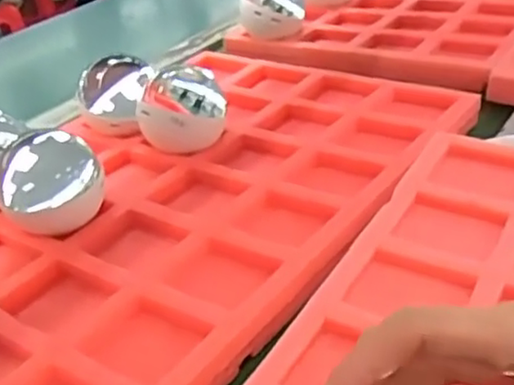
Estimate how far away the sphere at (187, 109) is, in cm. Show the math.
Edges: (136, 110), (227, 110)
True size ≈ 7.8 cm
Size in pixels = 227 − 136 = 91 px
Focal length ≈ 640 px
Depth = focal length × true size ÷ size in pixels = 640 × 7.8 ÷ 91 = 54.9 cm
